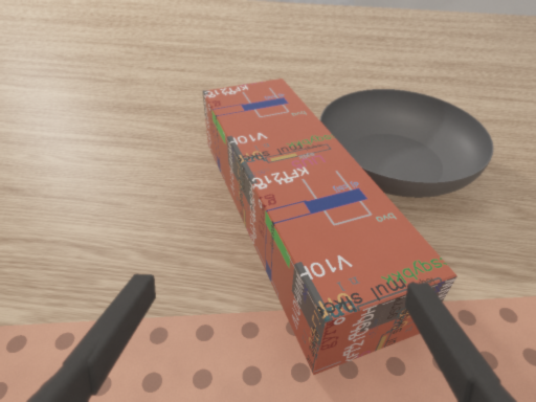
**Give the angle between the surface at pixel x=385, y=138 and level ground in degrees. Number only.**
1

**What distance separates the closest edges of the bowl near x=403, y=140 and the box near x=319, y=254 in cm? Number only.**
0.7

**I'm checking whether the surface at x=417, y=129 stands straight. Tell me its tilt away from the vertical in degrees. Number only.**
60

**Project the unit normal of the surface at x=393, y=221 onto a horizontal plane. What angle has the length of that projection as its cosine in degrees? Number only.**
90

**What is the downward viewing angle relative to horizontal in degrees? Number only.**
43

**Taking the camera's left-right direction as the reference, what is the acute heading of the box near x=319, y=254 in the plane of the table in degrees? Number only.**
69

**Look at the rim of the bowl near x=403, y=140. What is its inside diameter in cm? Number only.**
14.0

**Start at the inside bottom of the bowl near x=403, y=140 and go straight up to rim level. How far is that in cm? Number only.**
3.4

